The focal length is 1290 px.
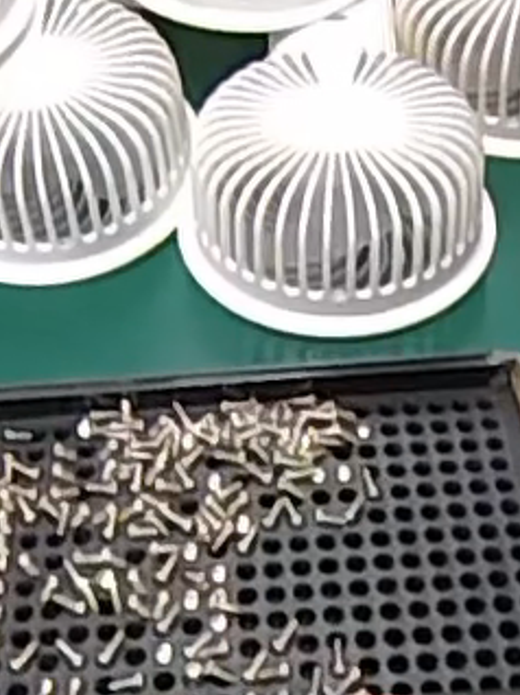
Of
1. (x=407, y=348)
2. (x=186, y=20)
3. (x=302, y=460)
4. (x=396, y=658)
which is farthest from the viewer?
(x=186, y=20)

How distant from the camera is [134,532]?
29.3 centimetres

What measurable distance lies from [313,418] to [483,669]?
0.237 ft

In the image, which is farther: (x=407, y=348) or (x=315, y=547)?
(x=407, y=348)

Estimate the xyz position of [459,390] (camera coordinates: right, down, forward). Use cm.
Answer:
(4.9, 1.0, 31.6)

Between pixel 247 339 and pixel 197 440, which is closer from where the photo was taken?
pixel 197 440

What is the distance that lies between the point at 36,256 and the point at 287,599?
132mm

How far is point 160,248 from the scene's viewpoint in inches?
14.70

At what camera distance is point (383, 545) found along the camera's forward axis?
0.290m

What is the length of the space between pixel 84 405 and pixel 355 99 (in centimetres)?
11.2

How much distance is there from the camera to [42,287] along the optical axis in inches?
14.36

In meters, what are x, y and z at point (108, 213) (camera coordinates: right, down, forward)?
(-0.043, -0.038, 0.362)

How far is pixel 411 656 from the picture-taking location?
0.894 feet

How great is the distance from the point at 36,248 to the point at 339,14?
11.8cm

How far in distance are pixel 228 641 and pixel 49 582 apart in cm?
4.2

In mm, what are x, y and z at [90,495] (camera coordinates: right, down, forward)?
(-39, 34, 300)

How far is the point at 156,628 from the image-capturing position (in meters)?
0.277

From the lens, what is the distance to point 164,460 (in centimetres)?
30.5

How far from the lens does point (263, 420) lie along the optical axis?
1.017 ft

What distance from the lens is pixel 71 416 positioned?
31.6cm

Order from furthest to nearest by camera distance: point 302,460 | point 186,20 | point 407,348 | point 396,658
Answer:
point 186,20, point 407,348, point 302,460, point 396,658

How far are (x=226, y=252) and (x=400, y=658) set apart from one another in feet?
0.416

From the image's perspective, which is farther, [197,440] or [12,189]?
[12,189]
